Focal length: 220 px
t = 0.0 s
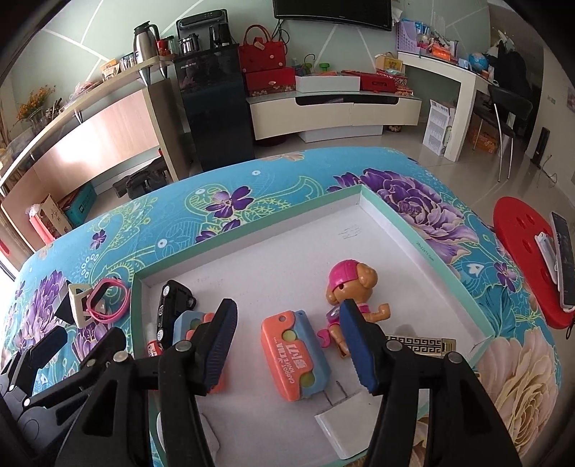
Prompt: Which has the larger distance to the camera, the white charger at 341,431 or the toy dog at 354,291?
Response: toy dog

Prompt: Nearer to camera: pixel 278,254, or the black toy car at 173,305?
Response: black toy car at 173,305

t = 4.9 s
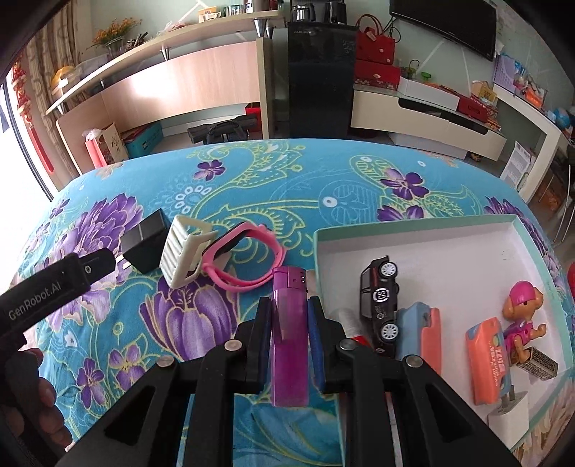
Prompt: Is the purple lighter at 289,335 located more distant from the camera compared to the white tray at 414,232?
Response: no

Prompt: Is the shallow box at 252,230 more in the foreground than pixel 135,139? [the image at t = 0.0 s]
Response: yes

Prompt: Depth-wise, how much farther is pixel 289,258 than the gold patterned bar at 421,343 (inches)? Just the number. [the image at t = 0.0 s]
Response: 3.6

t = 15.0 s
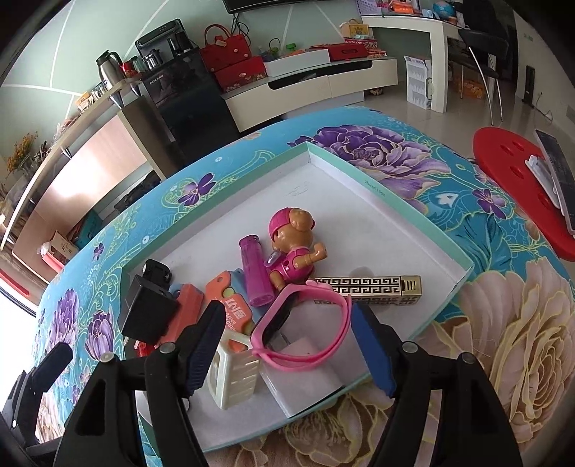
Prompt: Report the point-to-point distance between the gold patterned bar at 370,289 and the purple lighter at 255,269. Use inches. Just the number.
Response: 3.5

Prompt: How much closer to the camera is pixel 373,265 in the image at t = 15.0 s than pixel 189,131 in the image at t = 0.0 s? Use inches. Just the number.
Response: 41.4

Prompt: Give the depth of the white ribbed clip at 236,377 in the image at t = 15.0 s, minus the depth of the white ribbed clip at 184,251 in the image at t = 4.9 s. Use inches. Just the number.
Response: -0.8

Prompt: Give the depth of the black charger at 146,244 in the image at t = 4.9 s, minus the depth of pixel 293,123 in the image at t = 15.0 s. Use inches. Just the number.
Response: -7.4

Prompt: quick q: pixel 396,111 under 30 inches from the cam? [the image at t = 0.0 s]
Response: no

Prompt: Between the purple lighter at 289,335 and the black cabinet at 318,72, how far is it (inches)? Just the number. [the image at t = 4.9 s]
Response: 44.6

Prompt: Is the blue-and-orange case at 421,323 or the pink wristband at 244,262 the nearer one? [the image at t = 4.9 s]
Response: blue-and-orange case

